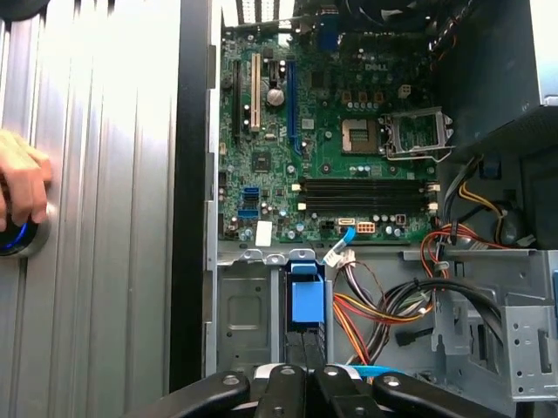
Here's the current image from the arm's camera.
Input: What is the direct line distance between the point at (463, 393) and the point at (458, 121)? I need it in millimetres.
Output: 272 millimetres
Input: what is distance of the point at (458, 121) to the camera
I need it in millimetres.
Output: 353 millimetres
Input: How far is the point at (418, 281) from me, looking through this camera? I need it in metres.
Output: 0.328 metres
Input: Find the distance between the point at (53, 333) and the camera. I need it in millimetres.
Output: 367 millimetres
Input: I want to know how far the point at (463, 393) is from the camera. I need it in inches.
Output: 13.1 inches
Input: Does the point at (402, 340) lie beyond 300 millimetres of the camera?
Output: Yes
